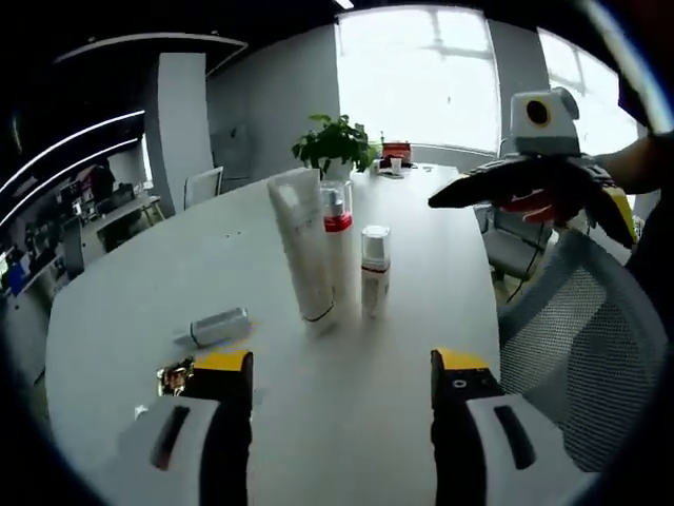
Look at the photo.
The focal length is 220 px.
The distance between the lens and the point at column 356, row 403 is seven inches.
The distance between the lens and the point at column 237, row 194 is thirty-nine inches.
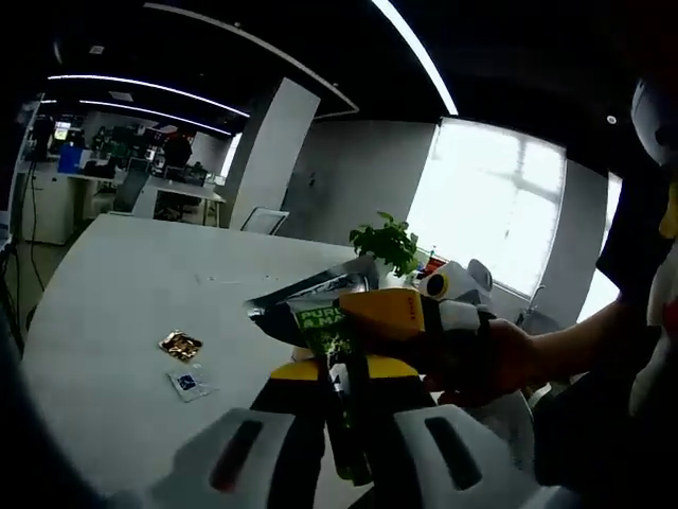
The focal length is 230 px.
The distance between the lens and the point at column 515, row 338 is six inches.
The distance between the lens and the point at column 156, row 195 is sixty-three inches.
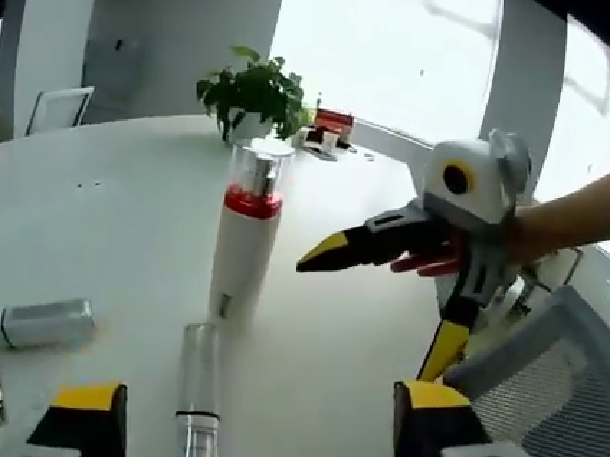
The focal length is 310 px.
The distance between the lens and the point at column 344, row 164 is forty-five inches.
The distance between the lens and the point at column 9, row 302 is seven inches.
